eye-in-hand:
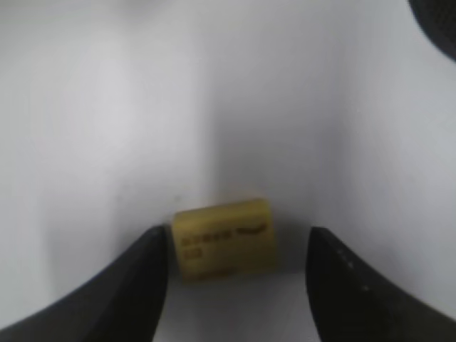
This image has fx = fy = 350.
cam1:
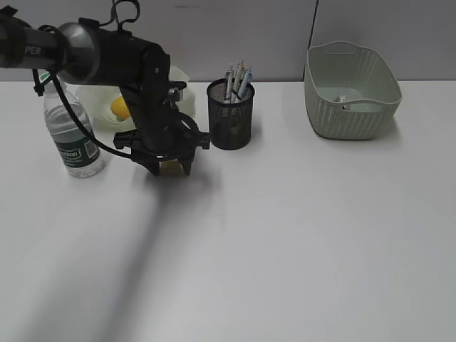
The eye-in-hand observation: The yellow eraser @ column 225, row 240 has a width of 2 cm.
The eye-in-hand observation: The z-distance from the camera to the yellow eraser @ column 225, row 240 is 12 cm.
